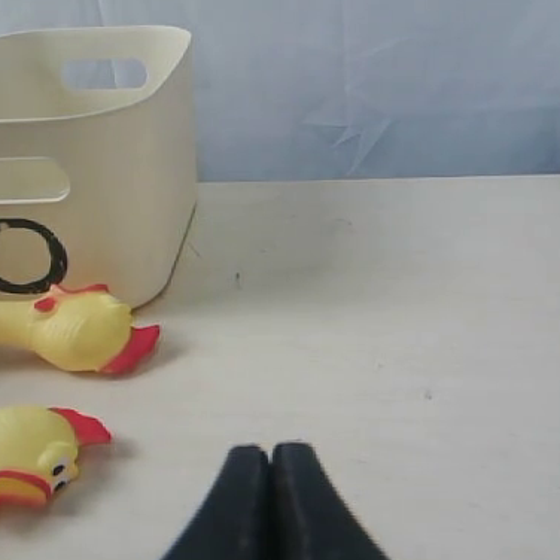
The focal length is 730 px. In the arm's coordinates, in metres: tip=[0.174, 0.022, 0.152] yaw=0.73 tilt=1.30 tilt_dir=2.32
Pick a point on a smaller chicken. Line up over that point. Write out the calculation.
Smaller chicken: at (12, 455)
Going straight down, the gripper lands: below the image
Error right in the image ≈ -0.124 m
Error up in the image ≈ 0.157 m
Image right, in the arm's axes = (cos(yaw), sin(yaw)) = (cos(0.73), sin(0.73)) = (0.745, 0.667)
Image up, in the arm's axes = (-sin(yaw), cos(yaw)) = (-0.667, 0.745)
Move = error right * image right + error up * image up = -0.124 * (0.745, 0.667) + 0.157 * (-0.667, 0.745) = (-0.197, 0.034) m
Goal = tip + move = (0.174, 0.022) + (-0.197, 0.034) = (-0.023, 0.056) m
Length of the move = sqrt((-0.197)^2 + 0.034^2) = 0.200 m
Lined up before the move (within 0.02 m)? 0.200 >= 0.02, so no
